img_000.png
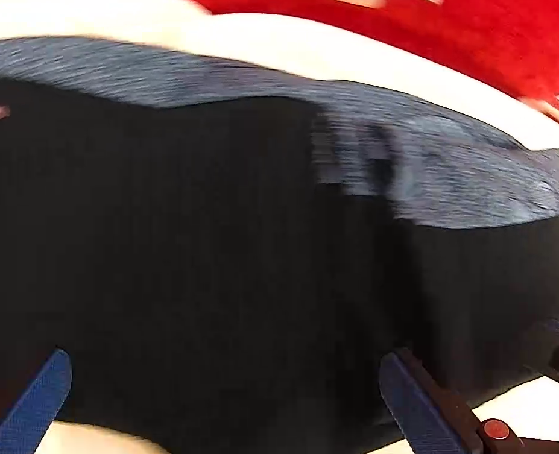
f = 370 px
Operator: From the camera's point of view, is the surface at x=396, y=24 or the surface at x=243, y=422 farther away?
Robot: the surface at x=396, y=24
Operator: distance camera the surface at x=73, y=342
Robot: 147 mm
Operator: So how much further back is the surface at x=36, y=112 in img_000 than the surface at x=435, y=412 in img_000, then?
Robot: 94 mm
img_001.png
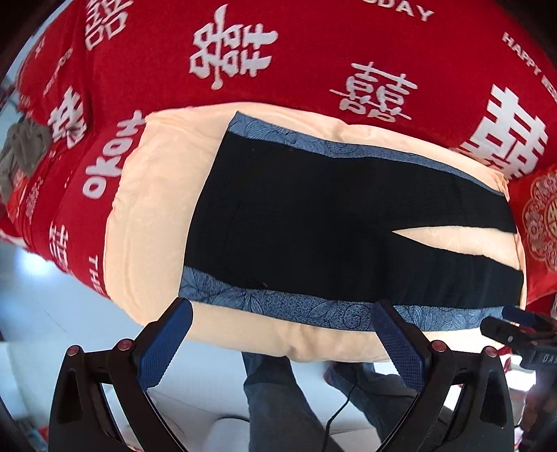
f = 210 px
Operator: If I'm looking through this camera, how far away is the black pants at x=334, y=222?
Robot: 344 mm
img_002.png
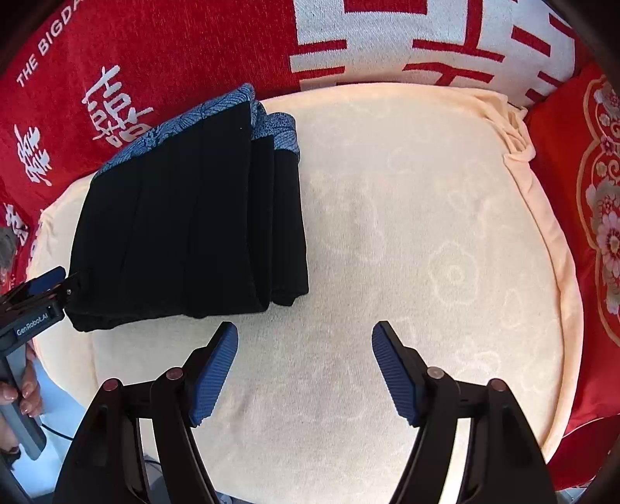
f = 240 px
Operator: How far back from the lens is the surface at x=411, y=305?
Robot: 157 mm
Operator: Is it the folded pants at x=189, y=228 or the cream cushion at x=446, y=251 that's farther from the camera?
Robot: the cream cushion
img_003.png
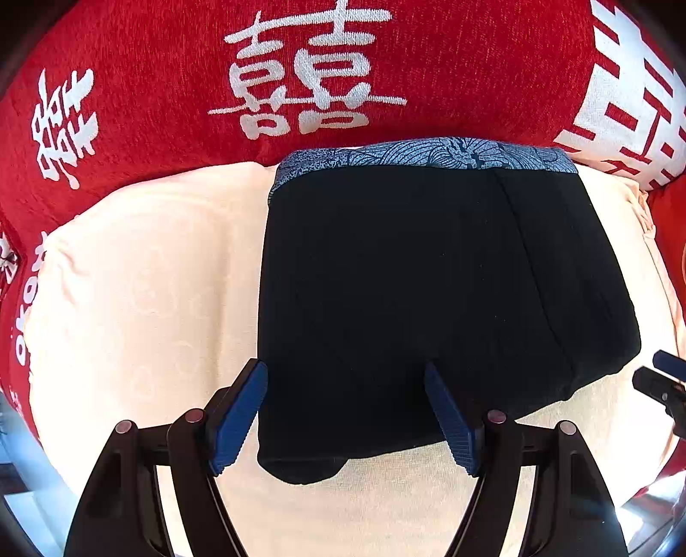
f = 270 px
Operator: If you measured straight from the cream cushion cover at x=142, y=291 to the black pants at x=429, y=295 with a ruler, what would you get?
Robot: 277 mm
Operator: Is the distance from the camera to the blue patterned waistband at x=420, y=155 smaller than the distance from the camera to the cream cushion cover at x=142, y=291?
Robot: yes
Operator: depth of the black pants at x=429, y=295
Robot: 131 mm
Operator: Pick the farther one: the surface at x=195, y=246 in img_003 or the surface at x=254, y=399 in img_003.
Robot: the surface at x=195, y=246 in img_003
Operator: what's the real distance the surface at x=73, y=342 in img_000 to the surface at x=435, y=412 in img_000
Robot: 151 mm
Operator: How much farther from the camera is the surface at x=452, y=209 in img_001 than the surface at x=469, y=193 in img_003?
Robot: 195 mm
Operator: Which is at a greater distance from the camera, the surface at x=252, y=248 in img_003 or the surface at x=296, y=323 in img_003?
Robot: the surface at x=252, y=248 in img_003
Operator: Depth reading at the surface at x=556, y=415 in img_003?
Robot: 145 mm
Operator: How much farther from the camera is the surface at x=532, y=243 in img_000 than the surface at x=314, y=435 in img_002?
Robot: 85 mm
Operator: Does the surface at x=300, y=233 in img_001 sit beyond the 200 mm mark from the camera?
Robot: yes
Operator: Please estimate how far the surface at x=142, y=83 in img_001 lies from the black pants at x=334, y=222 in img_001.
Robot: 553 mm
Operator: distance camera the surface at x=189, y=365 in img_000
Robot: 158 mm
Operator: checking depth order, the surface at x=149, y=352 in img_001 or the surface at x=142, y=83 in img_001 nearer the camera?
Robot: the surface at x=149, y=352 in img_001
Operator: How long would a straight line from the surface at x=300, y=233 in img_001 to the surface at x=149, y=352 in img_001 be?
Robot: 285 mm
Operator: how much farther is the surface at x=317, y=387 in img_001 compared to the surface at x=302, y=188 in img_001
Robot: 320 mm
